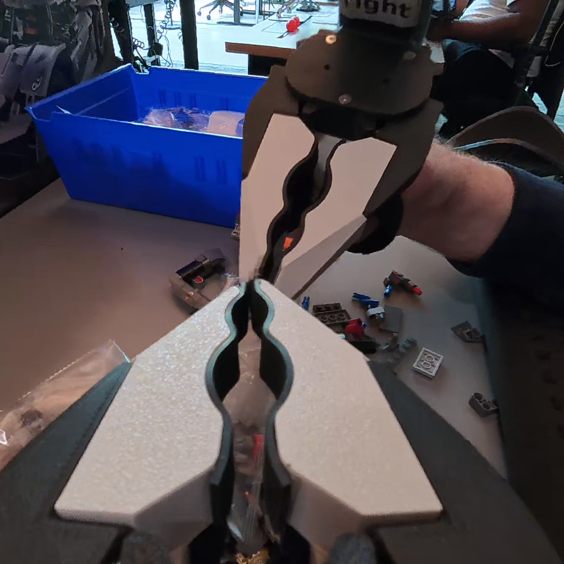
Between the blue bin at (146, 154) and the spot at pixel (375, 511), the nearer to the camera turns out to be the spot at pixel (375, 511).
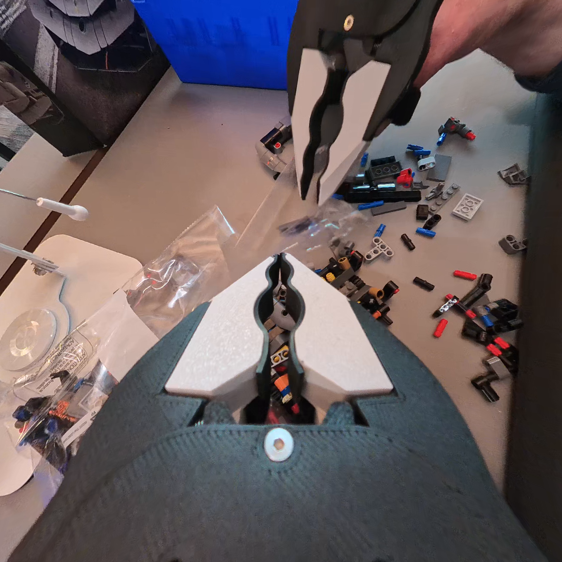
Between the loose bricks at (392, 195) and the table at (170, 158), the nearer to the camera turns out to be the loose bricks.
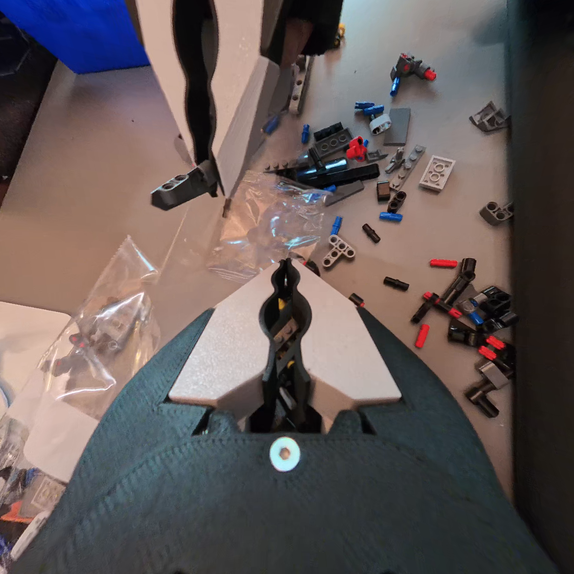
Between the light grey T-shaped beam at (338, 250) and the spot at pixel (159, 120), the nearer to the camera turns out to be the light grey T-shaped beam at (338, 250).
